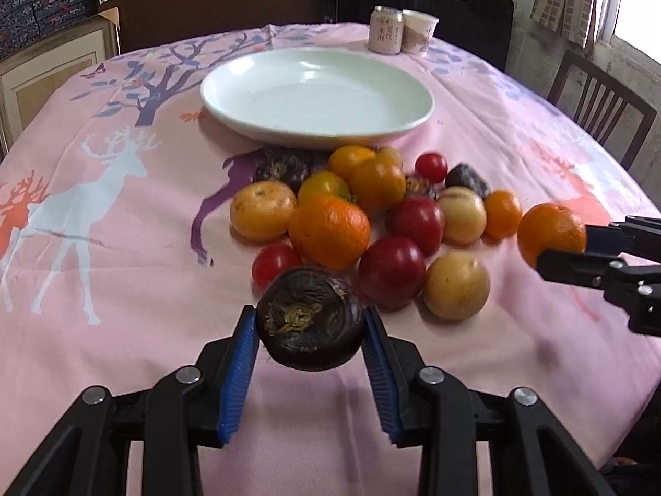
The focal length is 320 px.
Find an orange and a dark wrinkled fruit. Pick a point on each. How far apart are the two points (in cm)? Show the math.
Orange: at (549, 225), depth ~ 14.1 cm
Dark wrinkled fruit: at (308, 310), depth ~ 10.9 cm
Gap in the image plane ~ 13.7 cm
Depth gap = 14.1 - 10.9 = 3.2 cm
Straight-line distance = sqrt(gap in the image plane**2 + depth gap**2) = sqrt(13.7**2 + 3.2**2) = 14.1 cm
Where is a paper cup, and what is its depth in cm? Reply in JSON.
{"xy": [418, 26], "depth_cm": 48.6}
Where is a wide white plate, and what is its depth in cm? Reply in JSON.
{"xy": [314, 97], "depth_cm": 35.1}
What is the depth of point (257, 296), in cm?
18.5
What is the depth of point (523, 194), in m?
0.26
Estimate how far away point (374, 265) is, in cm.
16.7
